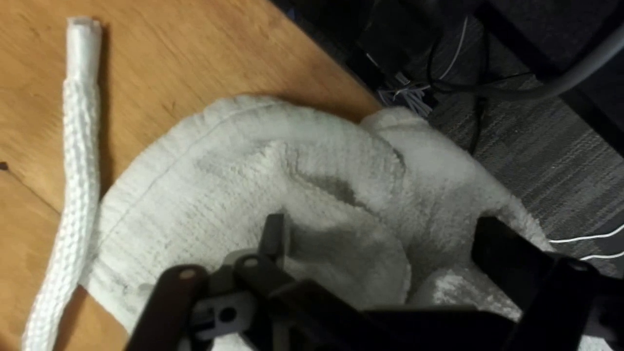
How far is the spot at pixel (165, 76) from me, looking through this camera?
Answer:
160 mm
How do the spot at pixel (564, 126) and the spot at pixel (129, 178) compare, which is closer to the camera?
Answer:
The spot at pixel (129, 178)
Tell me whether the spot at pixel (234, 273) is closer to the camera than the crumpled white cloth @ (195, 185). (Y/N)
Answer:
Y
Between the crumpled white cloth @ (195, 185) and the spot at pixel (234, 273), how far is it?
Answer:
65 mm
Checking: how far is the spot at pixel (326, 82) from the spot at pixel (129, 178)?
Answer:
103 mm
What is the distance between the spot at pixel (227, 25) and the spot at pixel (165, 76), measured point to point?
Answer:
36 mm
